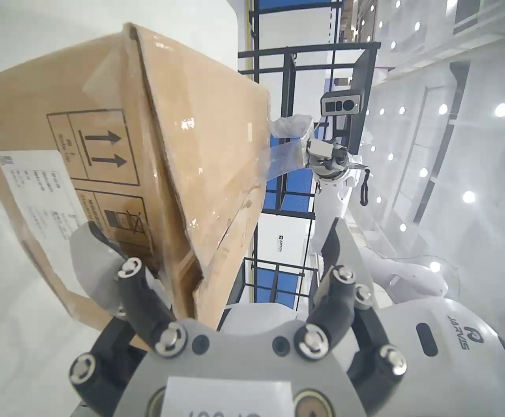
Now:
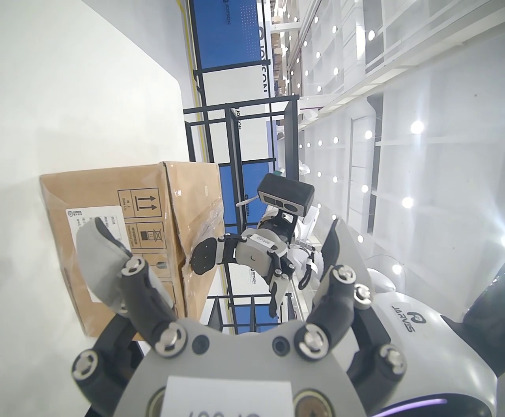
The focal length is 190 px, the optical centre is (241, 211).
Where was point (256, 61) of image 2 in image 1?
[324, 2]
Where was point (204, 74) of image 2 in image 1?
[261, 16]
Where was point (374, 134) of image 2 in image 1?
[450, 109]
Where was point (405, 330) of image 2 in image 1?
[459, 346]
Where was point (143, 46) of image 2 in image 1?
out of view
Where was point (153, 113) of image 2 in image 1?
[205, 48]
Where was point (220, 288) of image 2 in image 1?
[245, 250]
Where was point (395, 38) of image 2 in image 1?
out of view
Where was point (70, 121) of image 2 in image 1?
hidden
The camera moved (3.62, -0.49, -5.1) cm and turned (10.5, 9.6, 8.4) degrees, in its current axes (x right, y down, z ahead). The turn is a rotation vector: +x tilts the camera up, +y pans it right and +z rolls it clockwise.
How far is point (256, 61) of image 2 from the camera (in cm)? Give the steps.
In image 1: (324, 2)
Lens distortion: too large to triangulate
Estimated depth ≈ 266.9 cm
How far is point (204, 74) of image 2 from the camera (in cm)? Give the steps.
In image 1: (261, 16)
Lens distortion: too large to triangulate
Estimated depth ≈ 276.3 cm
